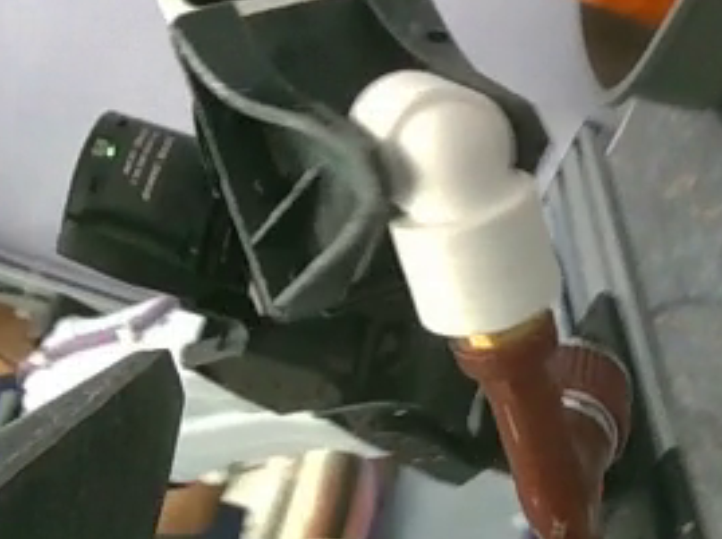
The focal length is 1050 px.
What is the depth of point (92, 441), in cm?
11.7
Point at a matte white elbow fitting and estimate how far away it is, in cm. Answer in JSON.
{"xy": [471, 234], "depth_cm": 24.4}
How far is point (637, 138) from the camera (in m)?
0.68
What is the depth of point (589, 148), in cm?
76.6
